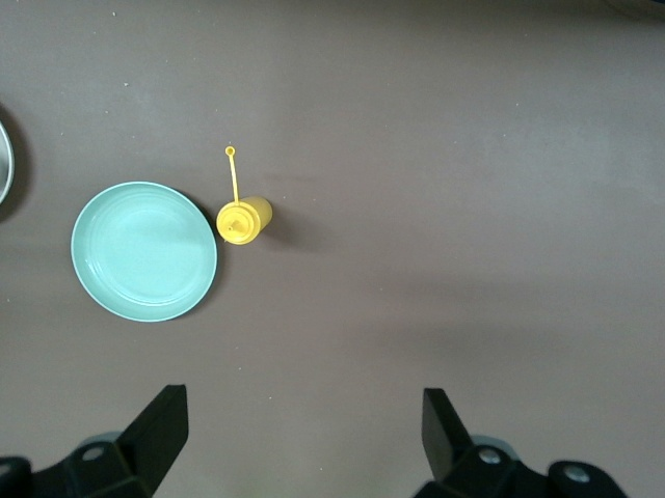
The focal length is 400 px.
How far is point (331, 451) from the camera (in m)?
0.650
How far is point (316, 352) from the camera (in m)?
0.619
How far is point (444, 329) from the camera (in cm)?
62.1
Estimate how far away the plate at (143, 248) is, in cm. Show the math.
Physical size ≈ 19.9 cm
Edges: (91, 199), (196, 303)
Size in pixels = √((196 - 91)² + (303 - 199)²) = 148 px
Depth = focal length × physical size / size in pixels = 400 × 19.9 / 148 = 53.8 cm
